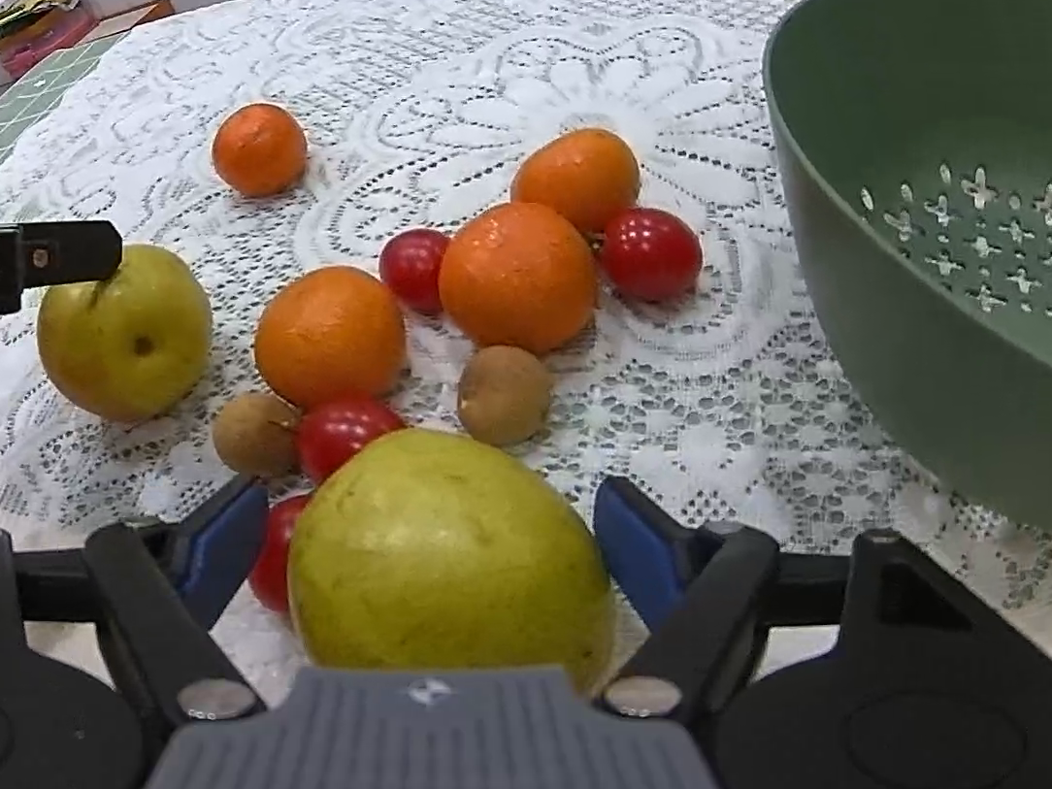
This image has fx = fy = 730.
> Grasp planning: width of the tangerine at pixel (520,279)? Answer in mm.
44 millimeters
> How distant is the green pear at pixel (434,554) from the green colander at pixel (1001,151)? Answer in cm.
25.4 centimeters
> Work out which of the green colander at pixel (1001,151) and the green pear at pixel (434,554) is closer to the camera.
the green pear
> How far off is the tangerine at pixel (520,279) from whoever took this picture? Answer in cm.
20.1 centimeters
